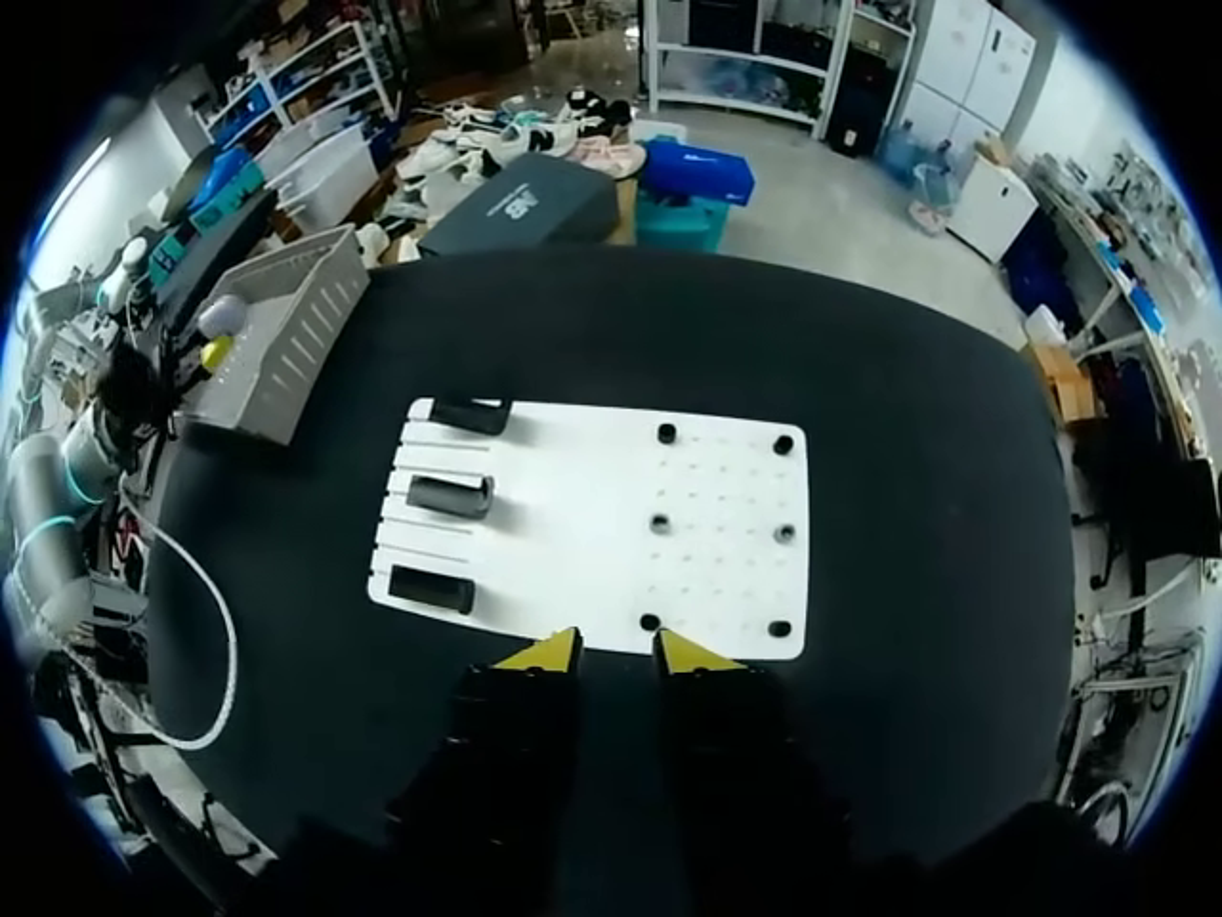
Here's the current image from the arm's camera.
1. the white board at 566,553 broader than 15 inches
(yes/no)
no
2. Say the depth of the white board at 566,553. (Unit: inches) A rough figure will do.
10
